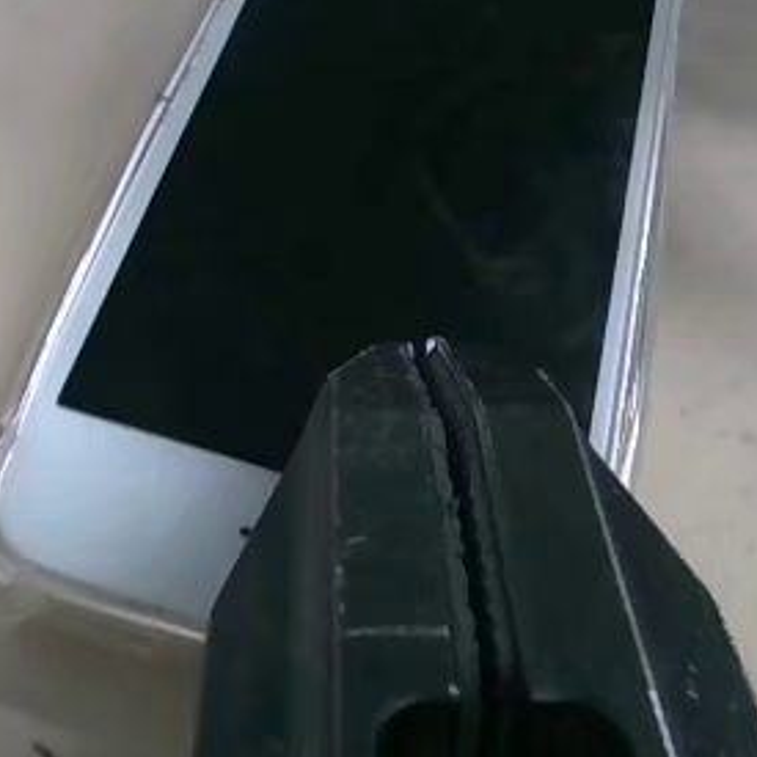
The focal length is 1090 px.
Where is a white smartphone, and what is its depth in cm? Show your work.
Pixel: (403, 144)
Edge pixels: (139, 148), (637, 414)
Span in the image = sqrt((637 - 139)**2 + (414 - 148)**2) = 565 px
Real span ~ 6.3 cm
Distance = focal length * real span / span in the image = 1090 * 6.3 / 565 = 12.2 cm
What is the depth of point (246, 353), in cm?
11.1
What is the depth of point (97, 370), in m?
0.109
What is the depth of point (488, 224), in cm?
12.3
